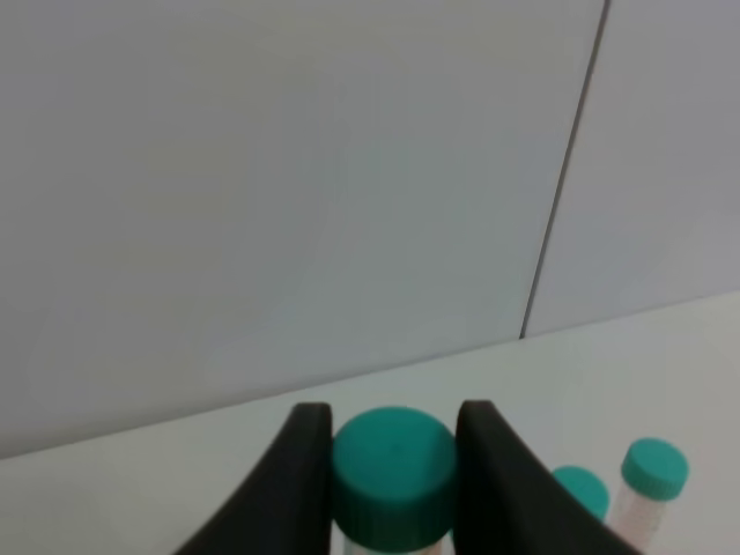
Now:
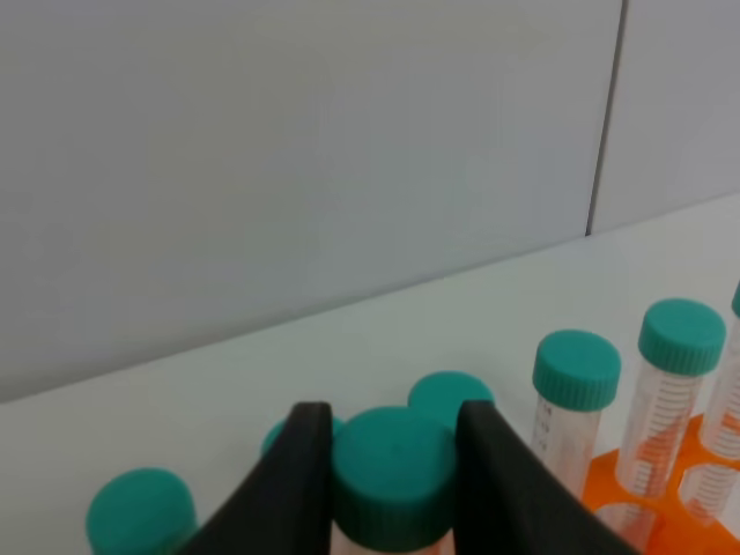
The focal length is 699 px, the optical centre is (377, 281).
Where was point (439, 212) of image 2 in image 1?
[389, 312]
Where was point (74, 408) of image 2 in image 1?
[28, 480]
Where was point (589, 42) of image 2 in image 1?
[535, 178]
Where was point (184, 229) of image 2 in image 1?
[151, 318]
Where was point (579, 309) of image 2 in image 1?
[506, 414]
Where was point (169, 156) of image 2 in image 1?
[146, 255]
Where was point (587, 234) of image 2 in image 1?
[522, 336]
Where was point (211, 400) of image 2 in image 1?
[159, 483]
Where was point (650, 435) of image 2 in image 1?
out of view
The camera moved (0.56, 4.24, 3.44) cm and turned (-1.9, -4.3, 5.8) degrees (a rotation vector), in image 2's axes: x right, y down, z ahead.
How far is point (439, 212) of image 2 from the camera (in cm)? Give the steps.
Same point in image 1: (389, 312)
Lens distortion: small
Corrected for the turn = (389, 312) rotated by (1.9, 4.3, -5.8) degrees = (443, 285)
Disparity in y = 285 - 212 = 73 px
Pixels from centre = 285 - 281 = 4 px
Depth = (focal length * move down - pixels from centre * move ahead) / disparity = (699 * 4.24 - 4 * 3.44) / 73 = (2963.76 - 13.76) / 73 = 2950 / 73 = 40.4 cm
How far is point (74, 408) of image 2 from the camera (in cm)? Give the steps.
Same point in image 1: (28, 480)
Lens distortion: small
Corrected for the turn = (28, 480) rotated by (1.9, 4.3, -5.8) degrees = (114, 479)
Disparity in y = 479 - 408 = 71 px
Pixels from centre = 479 - 281 = 198 px
Depth = (focal length * move down - pixels from centre * move ahead) / disparity = (699 * 4.24 - 198 * 3.44) / 71 = (2963.76 - 681.12) / 71 = 2282.64 / 71 = 32.1 cm
